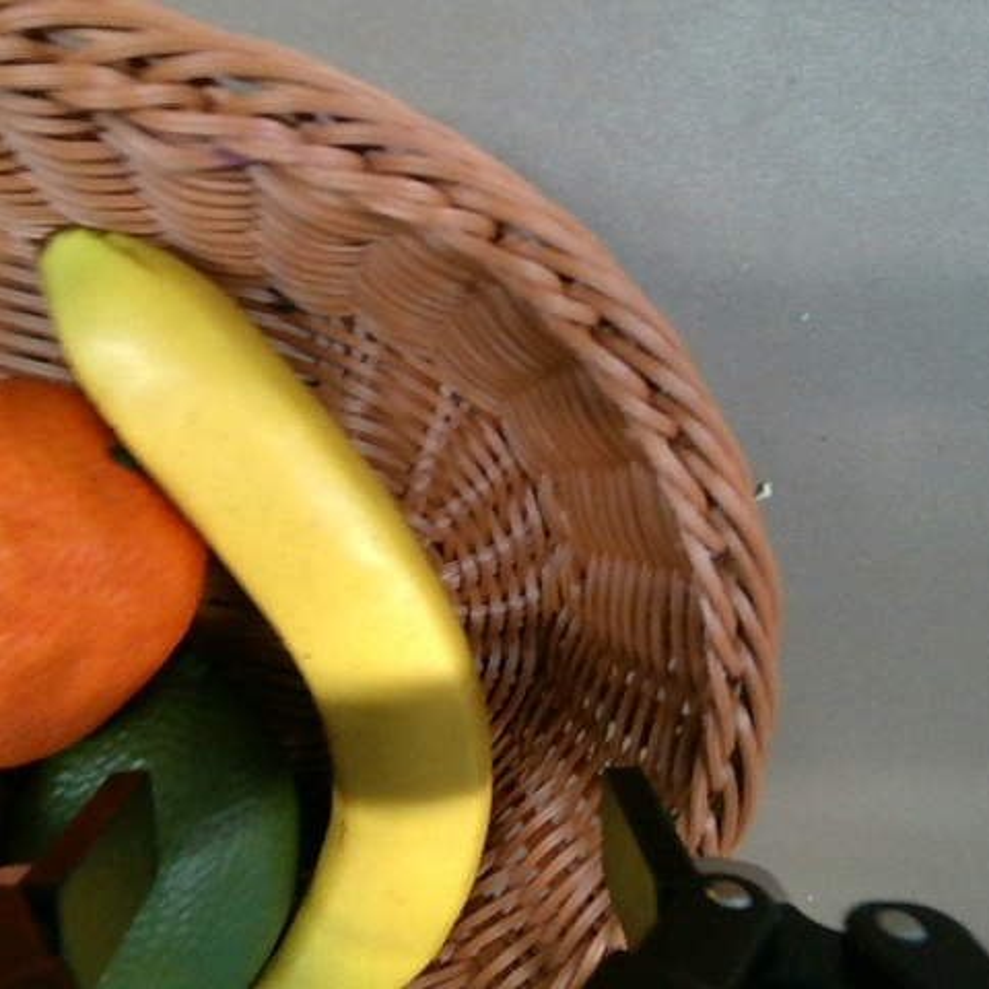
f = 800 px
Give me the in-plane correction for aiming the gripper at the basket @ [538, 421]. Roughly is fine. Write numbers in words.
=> Right: three centimetres, then up: seven centimetres.
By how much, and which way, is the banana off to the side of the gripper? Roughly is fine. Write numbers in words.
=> Left: three centimetres.
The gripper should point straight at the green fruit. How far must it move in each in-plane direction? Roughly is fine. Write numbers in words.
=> Left: four centimetres, then down: three centimetres.
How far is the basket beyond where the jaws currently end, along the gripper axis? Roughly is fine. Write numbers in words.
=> Two centimetres.
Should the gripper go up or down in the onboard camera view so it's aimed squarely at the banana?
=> Up.
